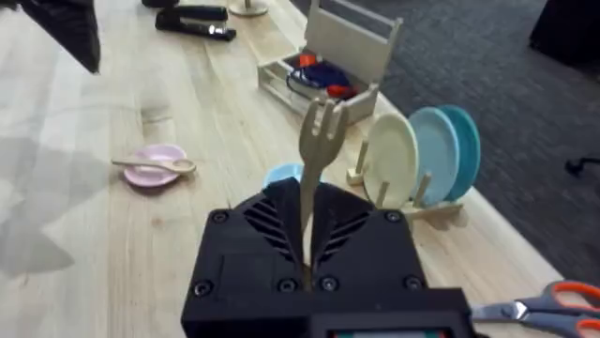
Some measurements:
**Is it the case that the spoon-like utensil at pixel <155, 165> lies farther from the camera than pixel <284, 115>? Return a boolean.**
false

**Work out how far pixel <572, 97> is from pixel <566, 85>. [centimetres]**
Just about 15.7 centimetres.

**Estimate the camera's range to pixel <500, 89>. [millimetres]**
Roughly 2334 millimetres.

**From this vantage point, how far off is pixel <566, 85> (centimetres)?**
It's roughly 242.2 centimetres from the lens.

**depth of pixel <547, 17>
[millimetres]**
Estimated at 2643 millimetres.

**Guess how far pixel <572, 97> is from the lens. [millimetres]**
Pixel <572, 97> sits about 2312 millimetres away.

